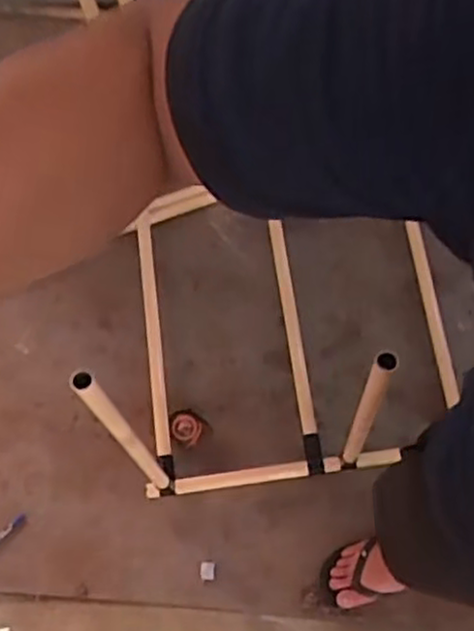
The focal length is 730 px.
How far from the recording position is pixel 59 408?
1.59m

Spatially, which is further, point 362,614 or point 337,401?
point 337,401

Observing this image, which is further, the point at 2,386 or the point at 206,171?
the point at 2,386

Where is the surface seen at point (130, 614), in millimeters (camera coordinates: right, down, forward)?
(-205, 573, 1384)

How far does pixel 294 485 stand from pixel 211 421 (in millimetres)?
216

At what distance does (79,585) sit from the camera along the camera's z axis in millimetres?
1412

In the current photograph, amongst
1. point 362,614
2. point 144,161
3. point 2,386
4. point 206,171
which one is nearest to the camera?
point 206,171

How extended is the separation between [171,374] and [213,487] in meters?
0.26

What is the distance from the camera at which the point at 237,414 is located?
1528 millimetres

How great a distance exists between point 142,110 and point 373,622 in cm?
125.7

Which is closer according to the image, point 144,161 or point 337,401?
point 144,161

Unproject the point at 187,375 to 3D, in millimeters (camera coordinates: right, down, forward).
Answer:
(-105, 129, 1562)

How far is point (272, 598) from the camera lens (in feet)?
4.58

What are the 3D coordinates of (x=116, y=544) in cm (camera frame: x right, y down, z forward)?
(-23.6, 45.0, 142.3)

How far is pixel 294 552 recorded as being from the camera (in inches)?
56.01

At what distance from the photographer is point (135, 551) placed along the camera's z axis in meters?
1.42

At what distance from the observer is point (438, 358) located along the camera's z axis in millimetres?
1647

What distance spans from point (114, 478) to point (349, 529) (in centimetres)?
47.8

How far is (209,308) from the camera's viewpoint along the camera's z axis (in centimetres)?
162.6

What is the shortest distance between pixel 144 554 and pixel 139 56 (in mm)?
1214

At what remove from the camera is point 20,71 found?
33.1 centimetres

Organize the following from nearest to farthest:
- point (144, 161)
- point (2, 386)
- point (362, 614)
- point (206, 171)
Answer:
point (206, 171)
point (144, 161)
point (362, 614)
point (2, 386)

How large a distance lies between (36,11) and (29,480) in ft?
4.47
